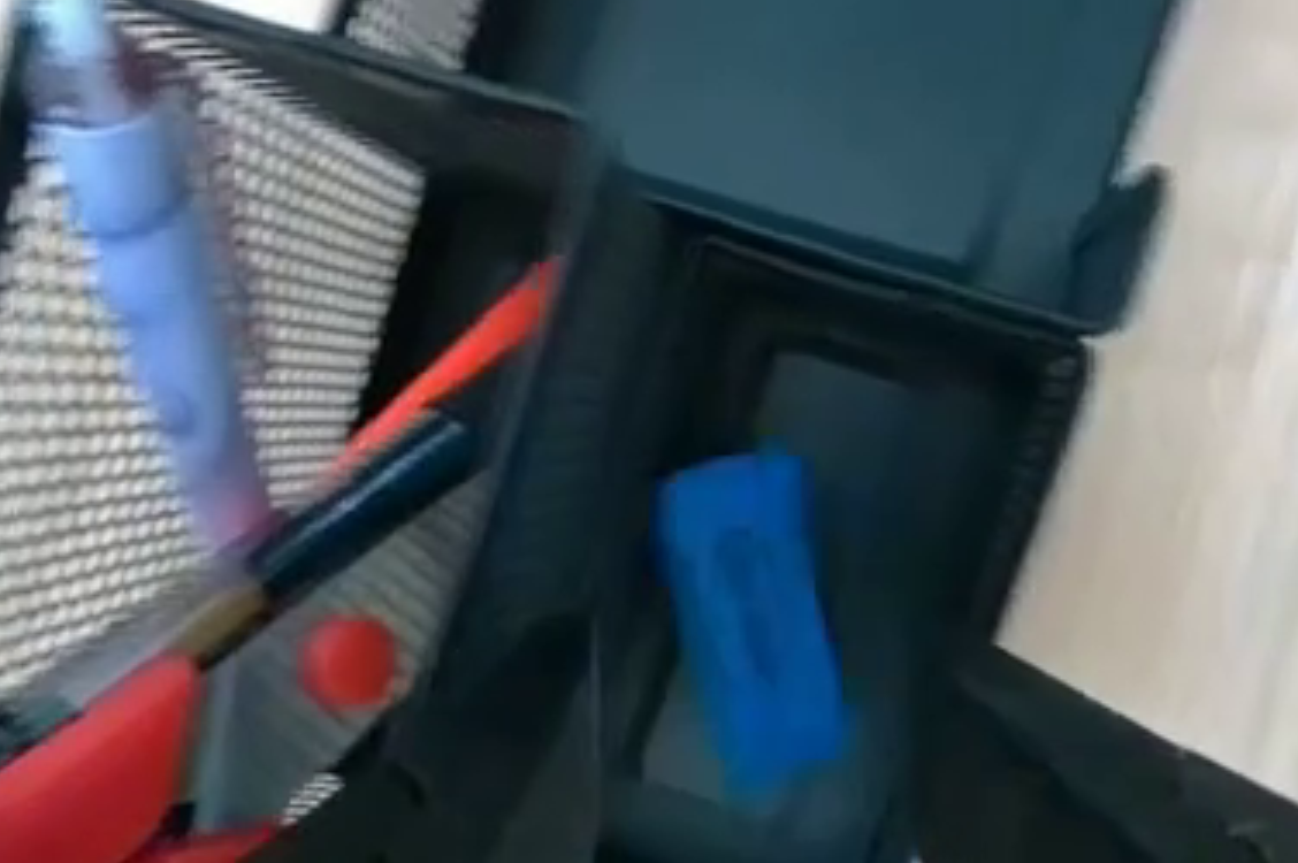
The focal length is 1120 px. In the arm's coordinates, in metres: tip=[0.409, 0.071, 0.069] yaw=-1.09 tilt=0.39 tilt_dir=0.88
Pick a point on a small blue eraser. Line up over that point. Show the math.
Small blue eraser: pixel (733, 505)
Where the gripper would land: (764, 580)
Gap right in the image ~ -0.004 m
Gap up in the image ~ 0.011 m
Image right, in the arm's axes = (cos(yaw), sin(yaw)) = (cos(-1.09), sin(-1.09)) = (0.462, -0.887)
Image up, in the arm's axes = (-sin(yaw), cos(yaw)) = (0.887, 0.462)
Move = gap right * image right + gap up * image up = -0.004 * (0.462, -0.887) + 0.011 * (0.887, 0.462) = (0.008, 0.009) m
Goal = tip + move = (0.409, 0.071) + (0.008, 0.009) = (0.417, 0.080) m
Distance to move = sqrt(0.008**2 + 0.009**2) = 0.012 m
Already lined up (within 0.02 m)? 0.012 < 0.02, so yes
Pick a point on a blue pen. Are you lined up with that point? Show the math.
Blue pen: pixel (112, 112)
Where the gripper would land: (764, 580)
Gap right in the image ~ -0.052 m
Gap up in the image ~ 0.048 m
Image right, in the arm's axes = (cos(yaw), sin(yaw)) = (cos(-1.09), sin(-1.09)) = (0.462, -0.887)
Image up, in the arm's axes = (-sin(yaw), cos(yaw)) = (0.887, 0.462)
Move = gap right * image right + gap up * image up = -0.052 * (0.462, -0.887) + 0.048 * (0.887, 0.462) = (0.019, 0.068) m
Goal = tip + move = (0.409, 0.071) + (0.019, 0.068) = (0.428, 0.139) m
Distance to move = sqrt(0.019**2 + 0.068**2) = 0.071 m
Lined up (within 0.02 m)? 0.071 >= 0.02, so no
